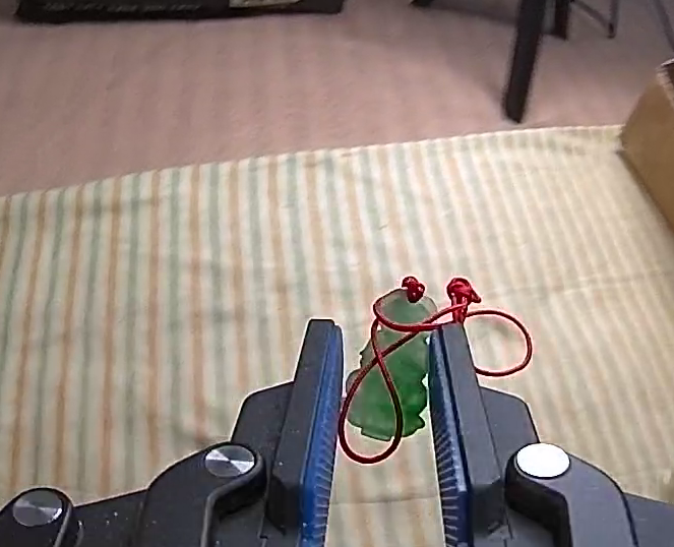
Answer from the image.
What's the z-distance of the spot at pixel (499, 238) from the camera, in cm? Roughly 29.7 cm.
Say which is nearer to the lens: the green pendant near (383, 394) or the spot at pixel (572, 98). The green pendant near (383, 394).
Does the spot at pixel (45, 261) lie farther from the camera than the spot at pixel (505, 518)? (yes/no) Yes.
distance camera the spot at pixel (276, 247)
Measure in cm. That's 28.1 cm.
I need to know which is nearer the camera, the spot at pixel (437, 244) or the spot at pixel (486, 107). The spot at pixel (437, 244) sits closer.
